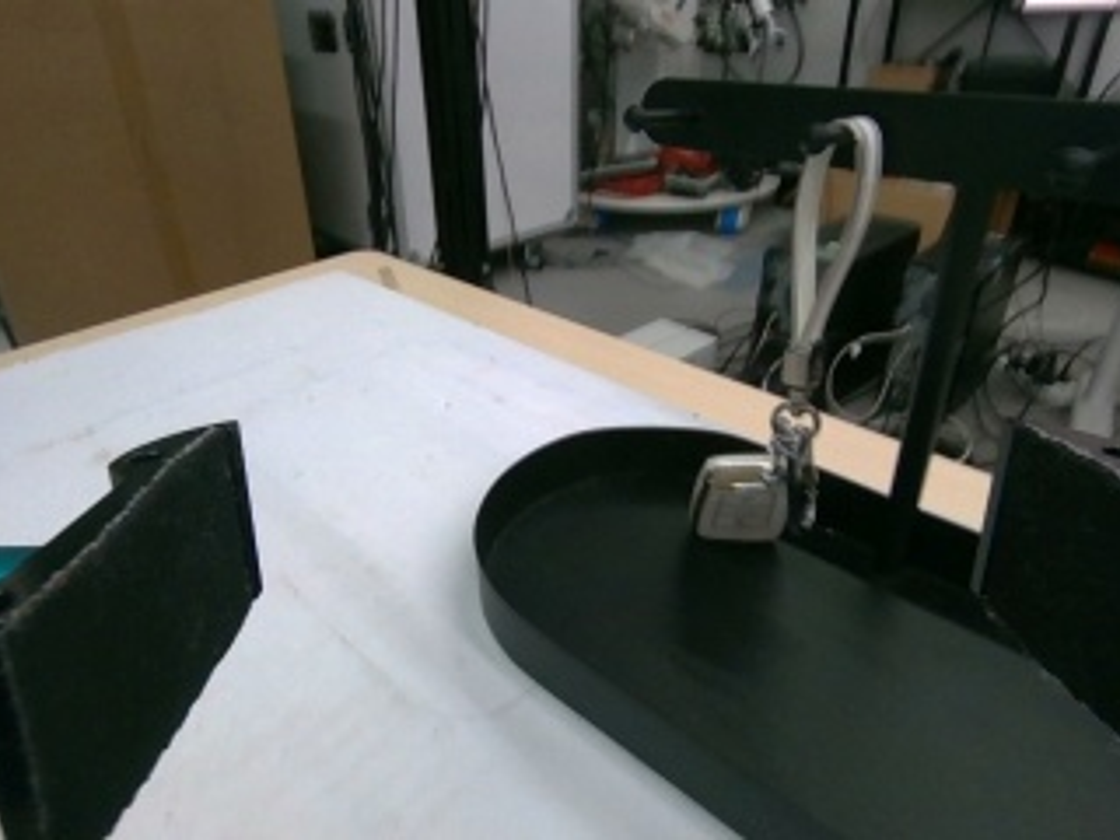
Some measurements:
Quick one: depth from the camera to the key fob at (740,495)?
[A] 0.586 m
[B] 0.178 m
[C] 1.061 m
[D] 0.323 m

[D]

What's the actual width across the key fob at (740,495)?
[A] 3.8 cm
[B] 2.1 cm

[A]

